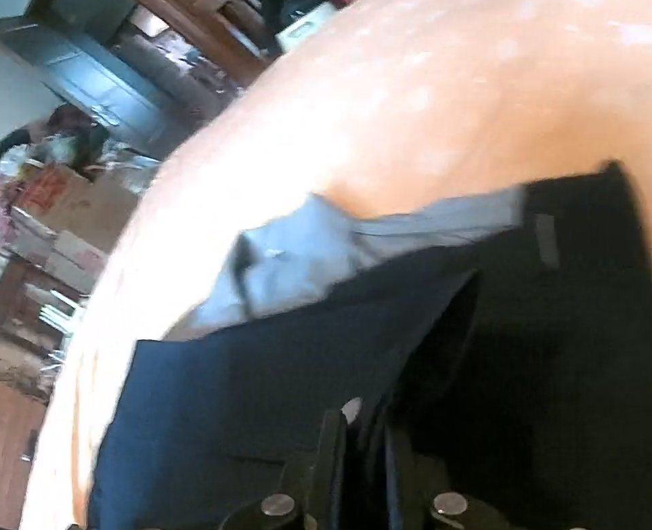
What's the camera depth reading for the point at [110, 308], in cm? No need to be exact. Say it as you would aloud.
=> Seventy-seven centimetres.
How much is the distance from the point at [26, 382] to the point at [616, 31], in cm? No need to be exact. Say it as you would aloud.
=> Two hundred one centimetres.
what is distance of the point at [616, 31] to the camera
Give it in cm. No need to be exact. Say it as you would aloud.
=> Twenty-one centimetres.
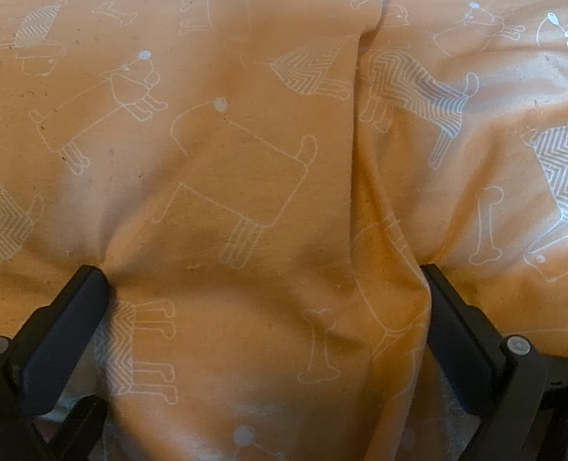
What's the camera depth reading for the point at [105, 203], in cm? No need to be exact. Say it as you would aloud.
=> Eleven centimetres.
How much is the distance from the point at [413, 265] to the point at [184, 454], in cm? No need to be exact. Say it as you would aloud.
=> Nine centimetres.
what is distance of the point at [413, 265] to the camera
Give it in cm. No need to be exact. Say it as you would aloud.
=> Ten centimetres.
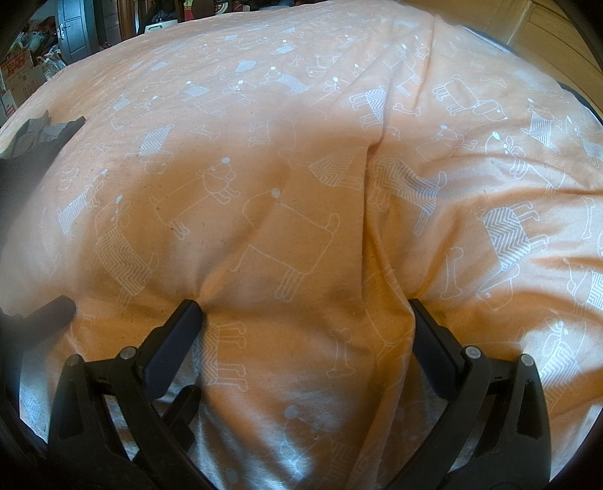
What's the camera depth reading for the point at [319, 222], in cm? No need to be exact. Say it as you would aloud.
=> Twelve centimetres.
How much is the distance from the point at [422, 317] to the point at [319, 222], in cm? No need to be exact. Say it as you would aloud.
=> Seven centimetres.
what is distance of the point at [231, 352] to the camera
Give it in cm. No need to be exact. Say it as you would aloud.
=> Ten centimetres.
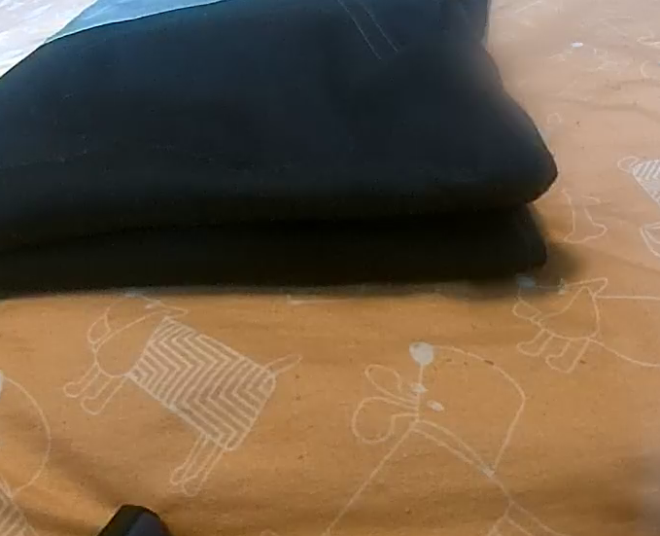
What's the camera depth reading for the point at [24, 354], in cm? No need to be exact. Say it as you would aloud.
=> Fifteen centimetres.
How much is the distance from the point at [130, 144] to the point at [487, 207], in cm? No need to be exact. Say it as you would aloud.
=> Twelve centimetres.
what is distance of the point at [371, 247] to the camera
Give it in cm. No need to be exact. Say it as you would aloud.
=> Sixteen centimetres.
